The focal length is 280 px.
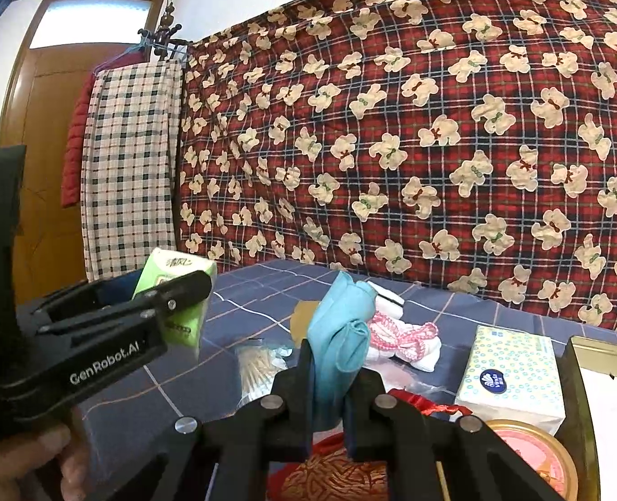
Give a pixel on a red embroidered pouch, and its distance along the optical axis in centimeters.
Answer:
[343, 489], 10.3 centimeters

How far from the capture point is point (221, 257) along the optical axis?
2.962 ft

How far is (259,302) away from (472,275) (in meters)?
0.377

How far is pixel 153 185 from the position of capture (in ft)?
2.919

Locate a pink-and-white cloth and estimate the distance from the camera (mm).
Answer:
(402,339), 265 mm

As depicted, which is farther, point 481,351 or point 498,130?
point 498,130

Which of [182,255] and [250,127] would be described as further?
[250,127]

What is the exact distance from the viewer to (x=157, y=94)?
81.9cm

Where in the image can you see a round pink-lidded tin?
[538, 457]

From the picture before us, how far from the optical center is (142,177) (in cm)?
86.5

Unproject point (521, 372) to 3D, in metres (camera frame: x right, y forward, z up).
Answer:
(0.172, 0.158, -0.095)

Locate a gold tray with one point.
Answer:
(583,371)

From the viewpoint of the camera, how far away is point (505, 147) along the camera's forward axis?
0.344 meters

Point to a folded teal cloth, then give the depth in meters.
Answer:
(341, 335), 0.092 meters

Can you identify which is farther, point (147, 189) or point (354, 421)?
point (147, 189)

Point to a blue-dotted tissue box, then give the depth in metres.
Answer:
(515, 376), 0.156 metres

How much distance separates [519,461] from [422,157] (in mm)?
476

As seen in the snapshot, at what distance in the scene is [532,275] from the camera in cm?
36.4

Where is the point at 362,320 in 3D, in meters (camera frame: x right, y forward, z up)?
(0.020, 0.099, -0.026)

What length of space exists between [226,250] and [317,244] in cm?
37.5

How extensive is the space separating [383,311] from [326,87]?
492 mm

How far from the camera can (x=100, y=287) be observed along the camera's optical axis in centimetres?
14.7

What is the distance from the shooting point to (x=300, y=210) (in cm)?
64.4
